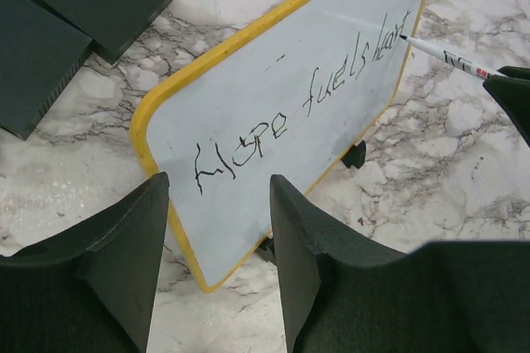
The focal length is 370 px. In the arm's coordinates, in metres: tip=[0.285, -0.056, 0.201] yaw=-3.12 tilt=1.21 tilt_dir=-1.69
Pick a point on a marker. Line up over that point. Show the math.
Marker: at (458, 61)
Spot straight below the gripper: (188, 200)
Error right in the image: about 0.221 m
Error up in the image: about 0.122 m
Image right, in the arm's axes = (cos(yaw), sin(yaw)) = (cos(-3.12), sin(-3.12)) = (-1.000, -0.022)
Image up, in the arm's axes = (-sin(yaw), cos(yaw)) = (0.022, -1.000)
Move = error right * image right + error up * image up = 0.221 * (-1.000, -0.022) + 0.122 * (0.022, -1.000) = (-0.218, -0.127) m
Goal = tip + move = (0.285, -0.056) + (-0.218, -0.127) = (0.067, -0.183) m
Distance to move = sqrt((-0.218)^2 + (-0.127)^2) = 0.252 m
Lined up to begin with (within 0.02 m)? 0.252 >= 0.02, so no
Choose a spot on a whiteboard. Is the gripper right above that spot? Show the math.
Whiteboard: at (282, 97)
Spot straight below the gripper: (188, 200)
Error right in the image: about 0.052 m
Error up in the image: about 0.062 m
Image right, in the arm's axes = (cos(yaw), sin(yaw)) = (cos(-3.12), sin(-3.12)) = (-1.000, -0.022)
Image up, in the arm's axes = (-sin(yaw), cos(yaw)) = (0.022, -1.000)
Move = error right * image right + error up * image up = 0.052 * (-1.000, -0.022) + 0.062 * (0.022, -1.000) = (-0.051, -0.063) m
Goal = tip + move = (0.285, -0.056) + (-0.051, -0.063) = (0.234, -0.119) m
Distance to move = sqrt((-0.051)^2 + (-0.063)^2) = 0.081 m
Lined up (within 0.02 m)? 0.081 >= 0.02, so no
